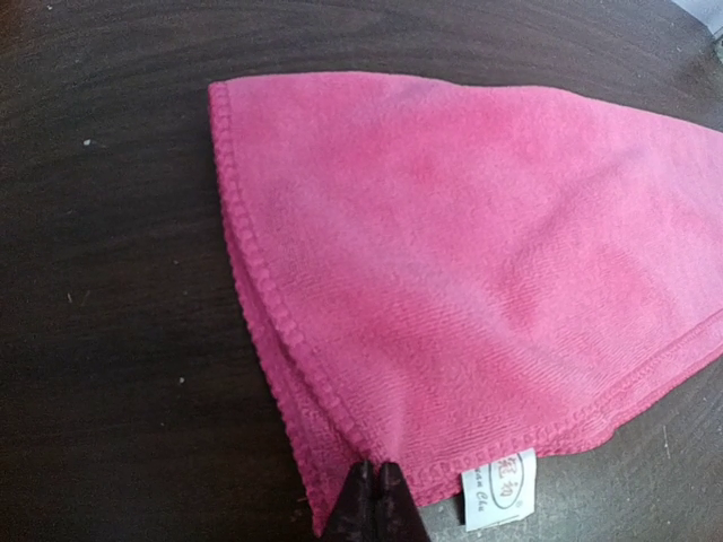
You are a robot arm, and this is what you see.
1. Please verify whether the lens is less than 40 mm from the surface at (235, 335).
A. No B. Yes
A
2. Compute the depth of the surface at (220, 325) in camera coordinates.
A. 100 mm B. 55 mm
A
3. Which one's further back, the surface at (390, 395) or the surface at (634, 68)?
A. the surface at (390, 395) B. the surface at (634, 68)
B
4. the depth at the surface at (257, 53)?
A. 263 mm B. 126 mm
B
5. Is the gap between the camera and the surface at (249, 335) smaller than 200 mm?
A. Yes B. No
A
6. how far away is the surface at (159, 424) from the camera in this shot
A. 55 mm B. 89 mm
B
